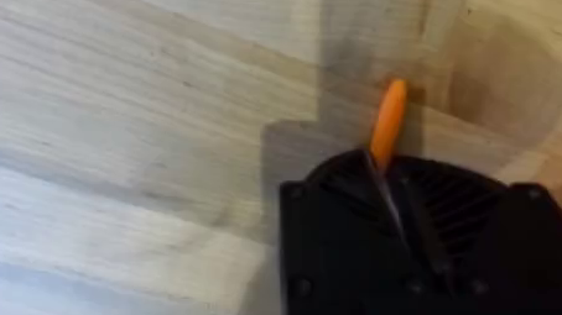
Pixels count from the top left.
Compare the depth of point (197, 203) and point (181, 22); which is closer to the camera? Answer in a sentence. The closer one is point (181, 22).
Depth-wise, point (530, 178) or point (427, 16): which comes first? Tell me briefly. Point (427, 16), it seems.
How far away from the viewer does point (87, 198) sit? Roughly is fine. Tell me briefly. Close to 212 millimeters.
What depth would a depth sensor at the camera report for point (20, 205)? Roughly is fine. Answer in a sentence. It's 212 millimeters away.
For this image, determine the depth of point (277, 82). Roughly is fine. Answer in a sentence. Point (277, 82) sits about 196 millimeters away.
